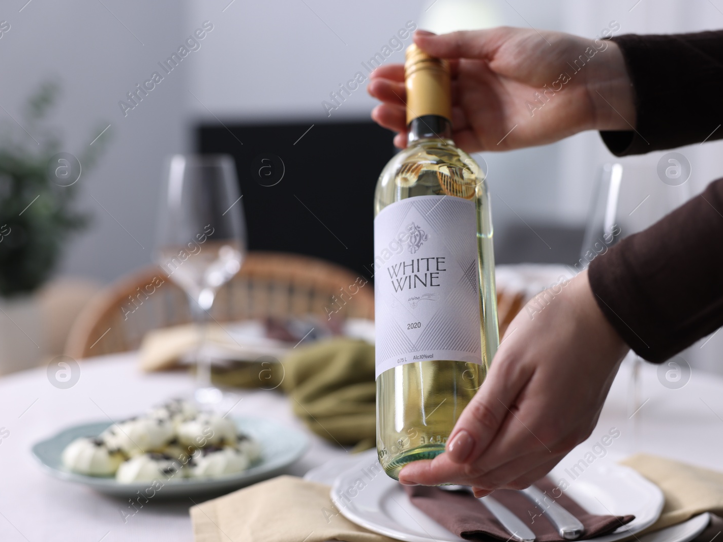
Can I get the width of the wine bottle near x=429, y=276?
8.1 centimetres
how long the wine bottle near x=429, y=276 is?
27.6 centimetres
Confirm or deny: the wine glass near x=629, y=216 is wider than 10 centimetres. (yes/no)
no
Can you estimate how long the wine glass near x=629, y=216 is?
25.7 centimetres
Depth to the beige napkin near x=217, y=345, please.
121.5 centimetres
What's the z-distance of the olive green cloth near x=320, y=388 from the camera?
101.0 centimetres
